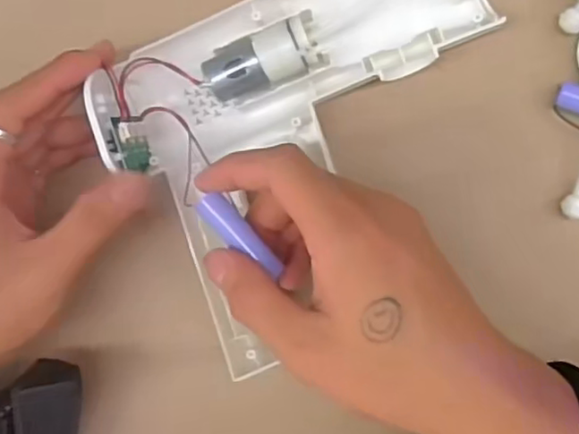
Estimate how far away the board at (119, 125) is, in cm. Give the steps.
Edges: (99, 71), (137, 172)
Actual size ≈ 5.7 cm
Size in the image = sqrt((137 - 99)^2 + (172 - 71)^2) = 108 px
Focal length ≈ 630 px
Depth = focal length * actual size / size in the image = 630 * 5.7 / 108 = 33.2 cm
